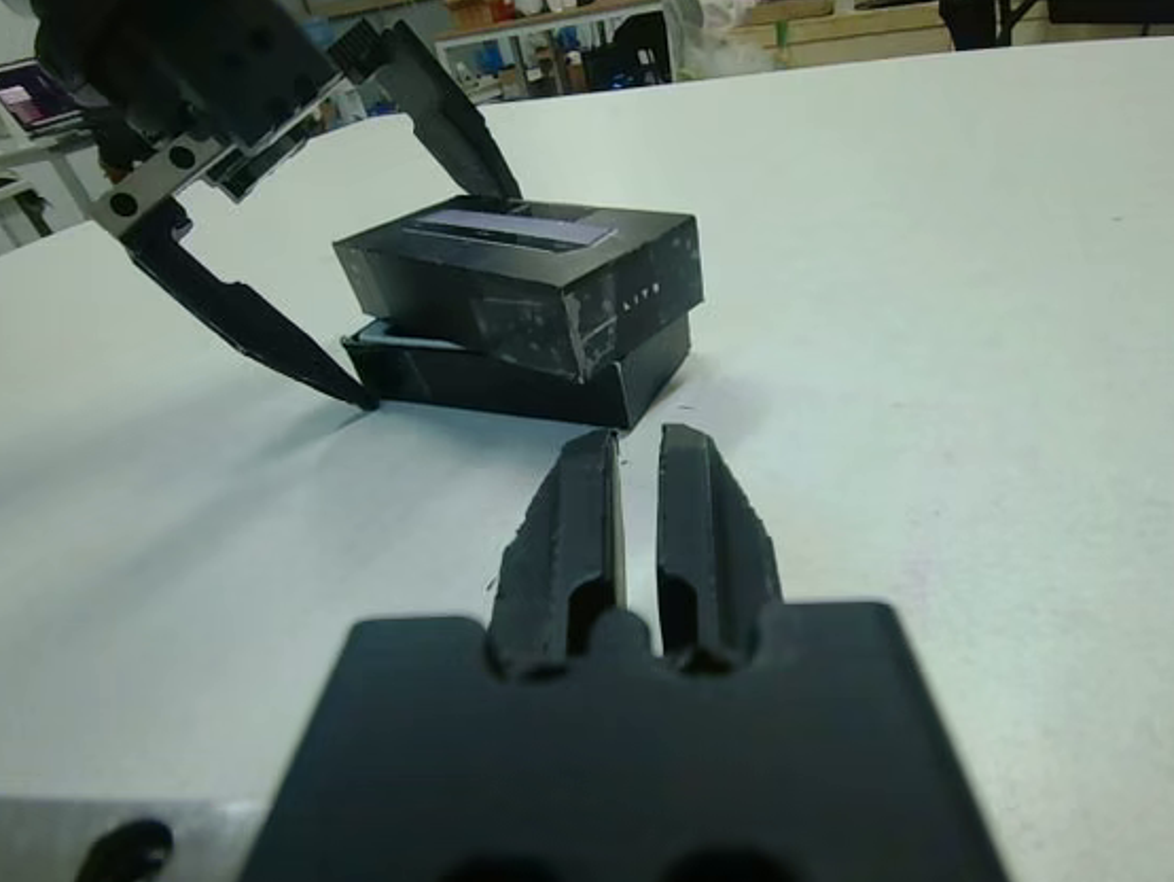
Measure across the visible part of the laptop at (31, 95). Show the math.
Physical span: about 28.7 cm
Edges: (4, 63), (62, 131)
Apparent span = sqrt((62 - 4)^2 + (131 - 63)^2) = 89 px
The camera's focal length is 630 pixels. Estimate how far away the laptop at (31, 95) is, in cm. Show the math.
Depth = focal length * physical span / apparent span = 630 * 28.7 / 89 = 203.2 cm
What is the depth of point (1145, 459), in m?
0.140
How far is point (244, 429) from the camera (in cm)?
22.3
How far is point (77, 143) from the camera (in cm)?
213.3
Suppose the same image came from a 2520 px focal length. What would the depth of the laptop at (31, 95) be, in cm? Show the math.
Depth = focal length * physical span / apparent span = 2520 * 28.7 / 89 = 812.6 cm
